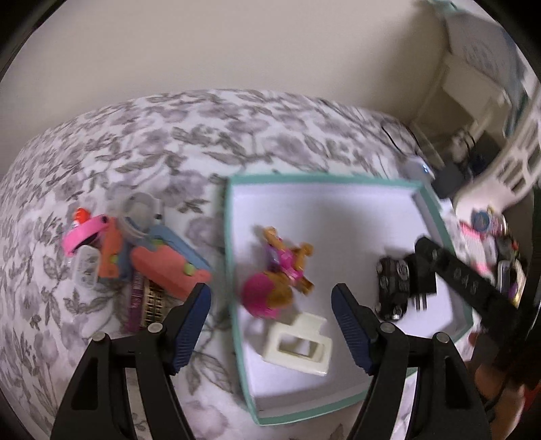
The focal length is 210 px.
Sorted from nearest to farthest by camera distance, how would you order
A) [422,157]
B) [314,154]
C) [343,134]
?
[314,154] < [343,134] < [422,157]

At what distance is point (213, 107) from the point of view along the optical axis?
32.5 cm

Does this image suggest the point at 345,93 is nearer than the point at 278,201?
No

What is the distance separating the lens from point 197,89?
1.195 ft

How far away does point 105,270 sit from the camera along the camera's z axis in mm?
153

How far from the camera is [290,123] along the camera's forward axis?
12.60 inches

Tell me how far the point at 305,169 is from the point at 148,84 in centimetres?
42.9

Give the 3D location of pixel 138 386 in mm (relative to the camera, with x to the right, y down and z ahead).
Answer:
(-122, 143, 123)

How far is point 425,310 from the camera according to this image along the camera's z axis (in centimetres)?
18.8

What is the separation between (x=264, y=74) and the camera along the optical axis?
35.8cm

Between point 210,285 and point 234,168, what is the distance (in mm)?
146

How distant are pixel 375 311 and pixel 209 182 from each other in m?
0.237

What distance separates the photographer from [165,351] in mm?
63

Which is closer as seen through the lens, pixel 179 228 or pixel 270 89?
pixel 179 228

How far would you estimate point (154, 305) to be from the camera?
0.500 feet

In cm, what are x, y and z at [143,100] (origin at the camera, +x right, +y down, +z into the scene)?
(-29.0, -30.5, 33.8)

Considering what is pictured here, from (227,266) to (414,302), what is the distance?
21.4 centimetres
